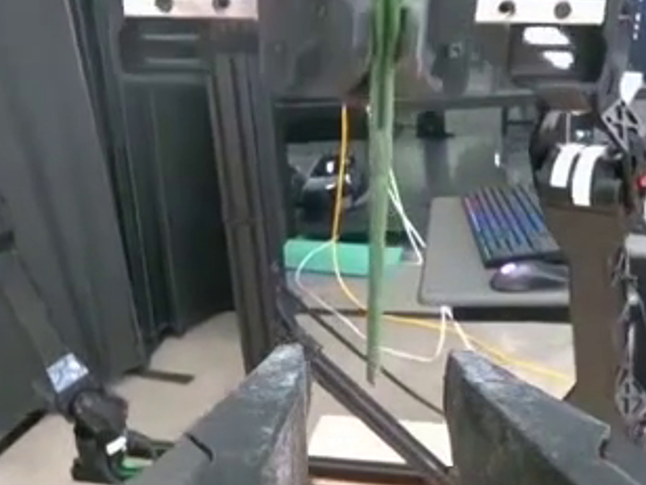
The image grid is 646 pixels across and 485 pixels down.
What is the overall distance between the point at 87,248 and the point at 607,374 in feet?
7.56

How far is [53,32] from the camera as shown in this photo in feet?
7.75

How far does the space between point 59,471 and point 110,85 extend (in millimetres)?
1394

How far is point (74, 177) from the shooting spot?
2.50 meters

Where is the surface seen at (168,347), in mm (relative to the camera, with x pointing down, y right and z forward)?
(468, -686, 3028)

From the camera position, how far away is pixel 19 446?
2.39 metres

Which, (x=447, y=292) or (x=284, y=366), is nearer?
(x=284, y=366)

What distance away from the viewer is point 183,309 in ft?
10.24

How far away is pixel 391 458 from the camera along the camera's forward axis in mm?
826

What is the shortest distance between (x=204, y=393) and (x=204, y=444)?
2651 millimetres

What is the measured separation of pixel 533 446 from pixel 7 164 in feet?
8.20

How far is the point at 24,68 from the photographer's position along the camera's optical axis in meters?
2.29

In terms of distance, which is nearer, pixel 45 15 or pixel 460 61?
pixel 460 61

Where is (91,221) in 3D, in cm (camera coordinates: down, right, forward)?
(-7.9, -88.2, 259.3)

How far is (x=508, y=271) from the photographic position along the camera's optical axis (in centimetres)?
115.2

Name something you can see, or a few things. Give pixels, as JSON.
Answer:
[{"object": "stems", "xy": [376, 194]}]

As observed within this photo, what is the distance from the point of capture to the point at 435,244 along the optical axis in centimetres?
138.8

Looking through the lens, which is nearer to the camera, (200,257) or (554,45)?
(554,45)
